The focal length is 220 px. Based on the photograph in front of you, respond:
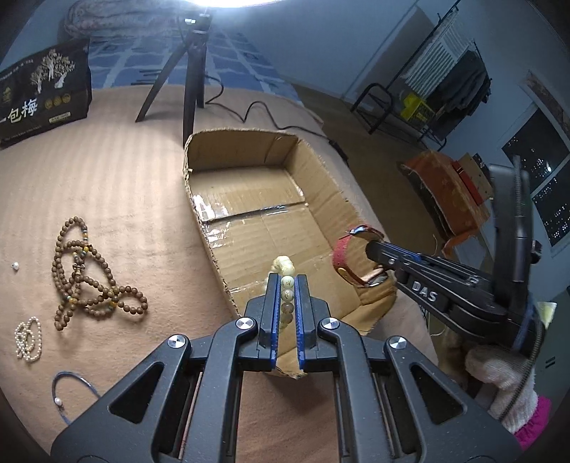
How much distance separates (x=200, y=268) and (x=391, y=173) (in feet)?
4.801

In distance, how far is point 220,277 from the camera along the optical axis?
5.96 inches

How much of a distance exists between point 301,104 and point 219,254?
1.716 ft

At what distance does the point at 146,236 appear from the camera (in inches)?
7.83

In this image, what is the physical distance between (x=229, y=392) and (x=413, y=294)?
0.121m

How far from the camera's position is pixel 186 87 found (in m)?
0.235

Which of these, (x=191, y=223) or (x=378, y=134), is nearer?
(x=191, y=223)

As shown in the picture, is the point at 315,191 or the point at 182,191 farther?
the point at 315,191

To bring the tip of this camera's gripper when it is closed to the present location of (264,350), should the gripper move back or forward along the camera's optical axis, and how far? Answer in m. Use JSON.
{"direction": "back", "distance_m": 0.064}

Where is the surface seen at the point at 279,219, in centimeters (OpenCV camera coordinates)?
(-0.8, -0.7, 28.0)

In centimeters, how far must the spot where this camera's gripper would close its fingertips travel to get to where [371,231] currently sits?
10.4

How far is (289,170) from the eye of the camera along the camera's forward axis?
330 mm

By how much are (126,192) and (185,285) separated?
0.135m

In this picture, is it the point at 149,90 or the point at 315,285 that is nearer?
the point at 315,285

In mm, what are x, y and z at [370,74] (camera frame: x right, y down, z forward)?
(795, -1412, 1602)

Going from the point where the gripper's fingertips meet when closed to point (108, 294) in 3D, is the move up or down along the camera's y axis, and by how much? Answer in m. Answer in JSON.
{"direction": "down", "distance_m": 0.026}

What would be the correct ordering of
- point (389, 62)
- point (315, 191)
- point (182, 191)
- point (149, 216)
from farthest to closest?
1. point (389, 62)
2. point (315, 191)
3. point (182, 191)
4. point (149, 216)

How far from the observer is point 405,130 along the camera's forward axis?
7.359ft

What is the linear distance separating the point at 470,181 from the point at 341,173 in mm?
1577

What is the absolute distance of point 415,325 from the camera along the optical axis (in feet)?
0.982

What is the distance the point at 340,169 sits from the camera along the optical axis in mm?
431

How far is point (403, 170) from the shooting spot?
144.5 cm

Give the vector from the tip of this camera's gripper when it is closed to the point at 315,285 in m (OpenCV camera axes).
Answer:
(0.034, 0.036, 0.117)

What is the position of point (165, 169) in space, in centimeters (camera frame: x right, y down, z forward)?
(-15.8, -7.3, 25.2)

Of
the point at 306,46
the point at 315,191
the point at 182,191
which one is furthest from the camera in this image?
the point at 306,46

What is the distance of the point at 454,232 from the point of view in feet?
3.828

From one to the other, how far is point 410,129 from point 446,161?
1.211 metres
